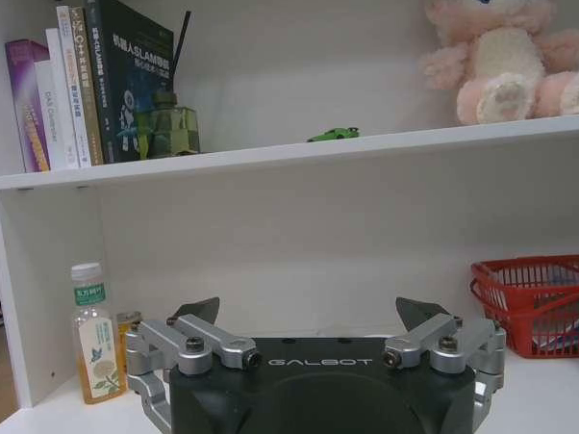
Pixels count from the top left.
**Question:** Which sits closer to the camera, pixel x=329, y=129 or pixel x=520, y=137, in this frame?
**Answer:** pixel x=520, y=137

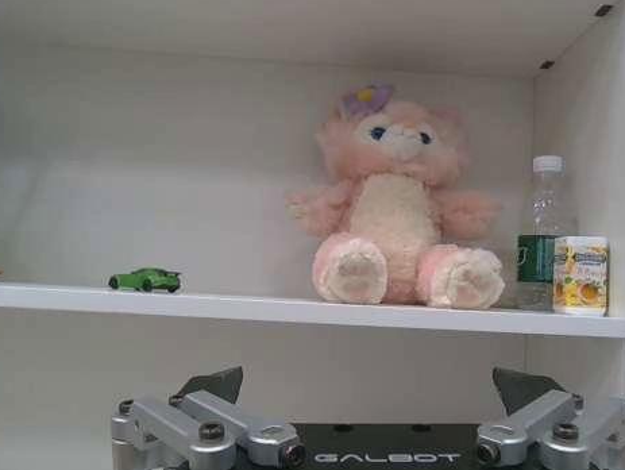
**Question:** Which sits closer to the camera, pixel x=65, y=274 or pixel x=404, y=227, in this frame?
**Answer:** pixel x=404, y=227

